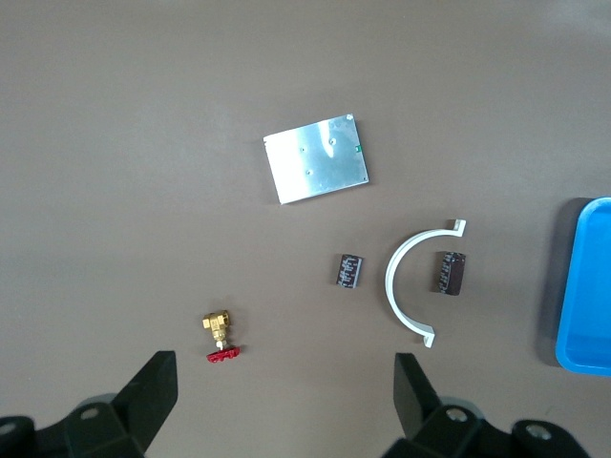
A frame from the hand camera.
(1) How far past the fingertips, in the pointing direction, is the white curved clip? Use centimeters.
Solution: 38.5 centimetres.
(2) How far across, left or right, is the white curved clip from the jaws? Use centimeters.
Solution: 17.6 centimetres to the right.
